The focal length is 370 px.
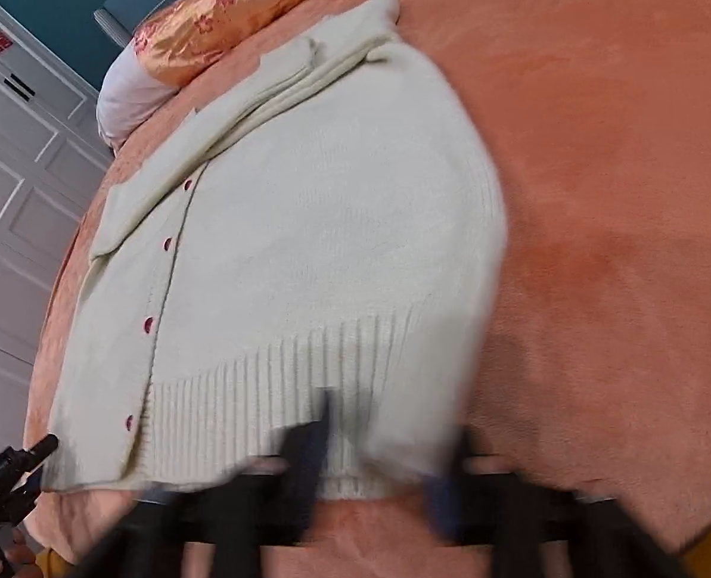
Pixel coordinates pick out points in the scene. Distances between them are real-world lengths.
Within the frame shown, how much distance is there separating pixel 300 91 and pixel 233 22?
0.704 meters

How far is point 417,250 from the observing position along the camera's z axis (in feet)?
0.477

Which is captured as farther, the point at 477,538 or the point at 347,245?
the point at 347,245

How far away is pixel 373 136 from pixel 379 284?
0.099 meters

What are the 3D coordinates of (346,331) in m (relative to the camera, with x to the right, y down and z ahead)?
(-0.004, 0.017, 0.146)

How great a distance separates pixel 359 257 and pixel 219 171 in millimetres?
207

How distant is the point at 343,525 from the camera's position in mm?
118

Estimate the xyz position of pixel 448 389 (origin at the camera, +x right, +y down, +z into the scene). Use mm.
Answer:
(30, 32, 113)

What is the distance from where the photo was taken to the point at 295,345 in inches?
6.17

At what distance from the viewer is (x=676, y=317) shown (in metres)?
0.088

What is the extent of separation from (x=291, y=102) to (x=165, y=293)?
18.9 centimetres

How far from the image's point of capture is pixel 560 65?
0.166 metres

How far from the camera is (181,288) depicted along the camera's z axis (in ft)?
0.776

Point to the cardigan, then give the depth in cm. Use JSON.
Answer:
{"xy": [316, 213], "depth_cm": 19.1}

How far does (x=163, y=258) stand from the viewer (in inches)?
10.83

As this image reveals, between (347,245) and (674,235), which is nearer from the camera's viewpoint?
(674,235)

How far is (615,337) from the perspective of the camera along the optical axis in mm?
98

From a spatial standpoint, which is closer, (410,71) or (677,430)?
(677,430)
